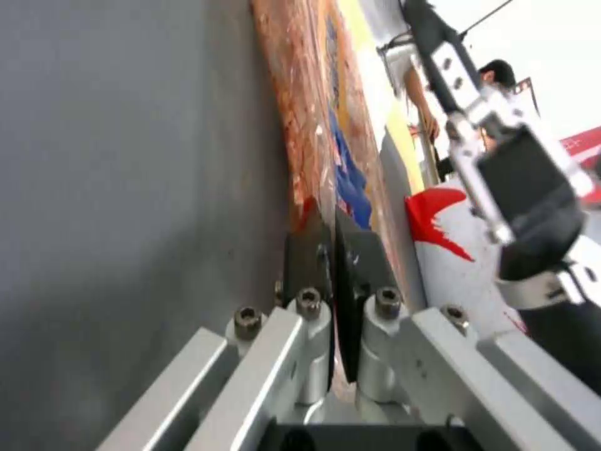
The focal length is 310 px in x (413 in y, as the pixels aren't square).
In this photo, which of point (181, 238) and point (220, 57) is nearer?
point (181, 238)

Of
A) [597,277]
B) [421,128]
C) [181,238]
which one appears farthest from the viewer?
[421,128]

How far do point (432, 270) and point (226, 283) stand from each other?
357 millimetres

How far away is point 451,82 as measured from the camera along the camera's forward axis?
6.63 inches

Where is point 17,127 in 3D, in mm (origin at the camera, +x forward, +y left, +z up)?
(72, 67, 18)

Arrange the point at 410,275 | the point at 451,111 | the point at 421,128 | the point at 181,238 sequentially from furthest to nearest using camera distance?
the point at 421,128 → the point at 410,275 → the point at 451,111 → the point at 181,238

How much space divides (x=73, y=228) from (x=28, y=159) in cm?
1.5

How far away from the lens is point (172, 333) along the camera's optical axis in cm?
9.4

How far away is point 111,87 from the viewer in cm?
9.5

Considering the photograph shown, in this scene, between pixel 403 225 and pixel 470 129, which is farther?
pixel 403 225

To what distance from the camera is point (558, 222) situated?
0.443ft

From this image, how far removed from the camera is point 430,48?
0.172 meters

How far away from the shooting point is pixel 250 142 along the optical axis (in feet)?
0.507

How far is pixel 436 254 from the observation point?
407 mm

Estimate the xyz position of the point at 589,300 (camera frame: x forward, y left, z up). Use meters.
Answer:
(0.139, -0.134, -0.026)

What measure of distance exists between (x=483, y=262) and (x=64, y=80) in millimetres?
397

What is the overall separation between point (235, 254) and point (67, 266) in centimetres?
6.0

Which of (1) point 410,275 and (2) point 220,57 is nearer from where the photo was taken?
(2) point 220,57

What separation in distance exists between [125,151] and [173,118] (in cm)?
2.5

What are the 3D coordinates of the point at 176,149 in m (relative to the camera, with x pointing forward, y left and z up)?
(0.112, 0.046, 0.021)

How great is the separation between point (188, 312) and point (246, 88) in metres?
0.099

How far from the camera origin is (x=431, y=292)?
1.323 ft

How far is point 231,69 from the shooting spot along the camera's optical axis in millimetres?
156
